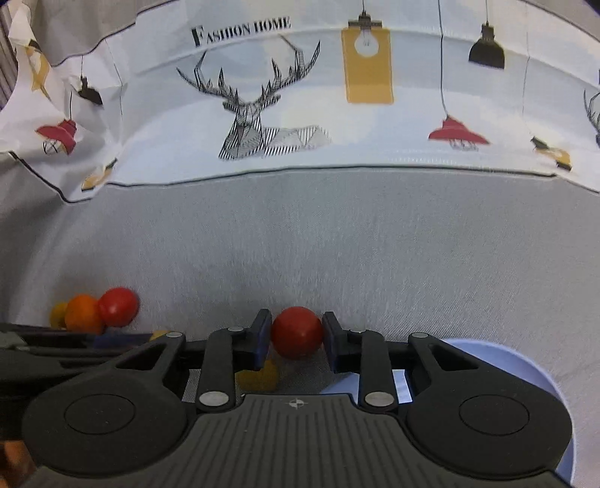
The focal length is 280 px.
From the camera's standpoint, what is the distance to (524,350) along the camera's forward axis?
0.137 m

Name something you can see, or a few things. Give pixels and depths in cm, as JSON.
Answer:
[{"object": "pale blue plate", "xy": [506, 360], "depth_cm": 12.0}, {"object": "red tomato", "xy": [296, 333], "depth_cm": 12.6}]

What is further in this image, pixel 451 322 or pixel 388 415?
pixel 451 322

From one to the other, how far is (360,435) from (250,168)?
0.855ft

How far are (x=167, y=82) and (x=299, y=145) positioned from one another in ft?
0.740

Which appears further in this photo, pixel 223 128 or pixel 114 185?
pixel 223 128

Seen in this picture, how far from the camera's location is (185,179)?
275 mm

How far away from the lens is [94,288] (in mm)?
209

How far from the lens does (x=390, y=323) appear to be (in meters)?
0.168

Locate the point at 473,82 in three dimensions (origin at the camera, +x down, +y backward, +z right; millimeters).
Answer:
(-222, -264, 229)

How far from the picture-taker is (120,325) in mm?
178

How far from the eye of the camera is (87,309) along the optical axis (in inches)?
6.66

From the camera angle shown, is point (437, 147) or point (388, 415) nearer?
point (388, 415)

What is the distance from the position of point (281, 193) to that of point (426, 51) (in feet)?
0.862

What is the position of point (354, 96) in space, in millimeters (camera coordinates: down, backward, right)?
(-194, -306, 70)

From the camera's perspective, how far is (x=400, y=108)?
0.961ft

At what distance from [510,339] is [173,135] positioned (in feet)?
1.382

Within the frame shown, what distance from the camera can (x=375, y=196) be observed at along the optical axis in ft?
0.747
